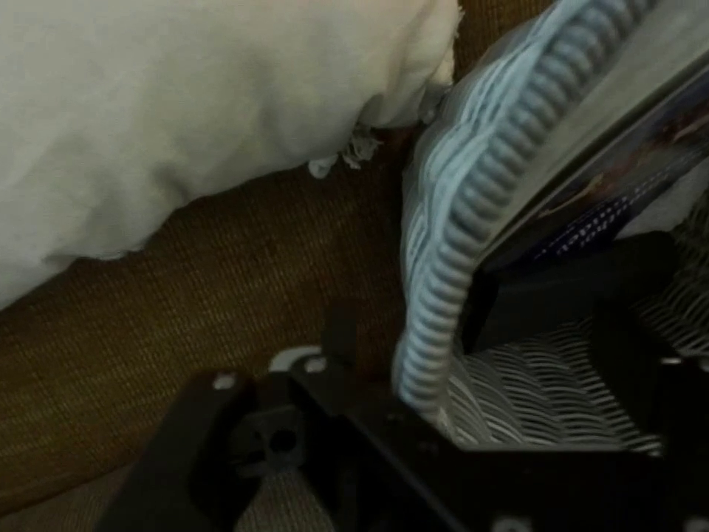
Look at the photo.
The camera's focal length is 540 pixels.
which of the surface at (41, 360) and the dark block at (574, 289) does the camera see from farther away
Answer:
The surface at (41, 360).
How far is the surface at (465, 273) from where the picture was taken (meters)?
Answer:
Around 0.098 m.
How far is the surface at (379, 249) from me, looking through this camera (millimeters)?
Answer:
Around 368 mm.
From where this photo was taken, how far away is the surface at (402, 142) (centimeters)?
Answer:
Around 34.7 cm.
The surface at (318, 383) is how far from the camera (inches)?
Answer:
Around 4.5 in.
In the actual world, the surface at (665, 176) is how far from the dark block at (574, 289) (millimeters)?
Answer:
Around 86 mm.
